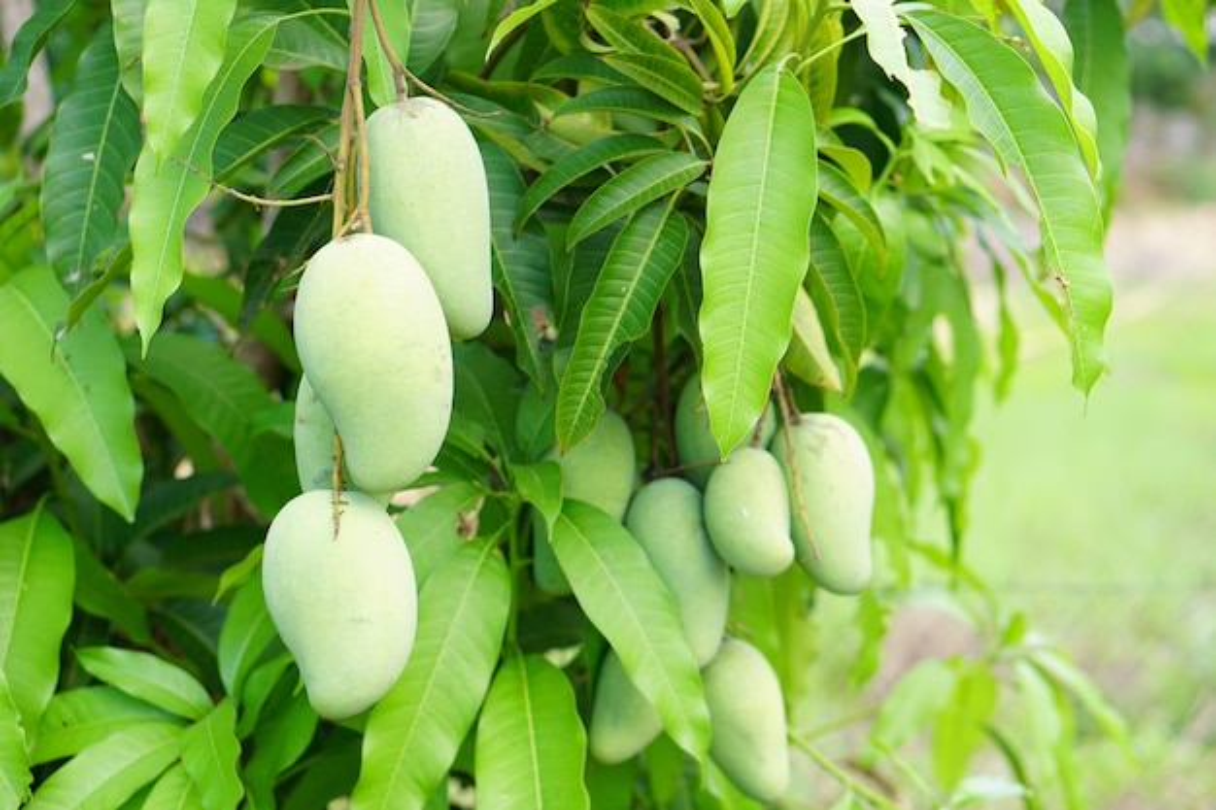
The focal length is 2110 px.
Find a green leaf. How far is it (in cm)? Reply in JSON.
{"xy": [754, 249], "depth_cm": 104.3}
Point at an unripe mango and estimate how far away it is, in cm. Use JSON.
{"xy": [375, 358], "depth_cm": 96.2}
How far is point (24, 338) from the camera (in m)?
1.283
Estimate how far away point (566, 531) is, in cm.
120.8
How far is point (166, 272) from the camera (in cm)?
105.5
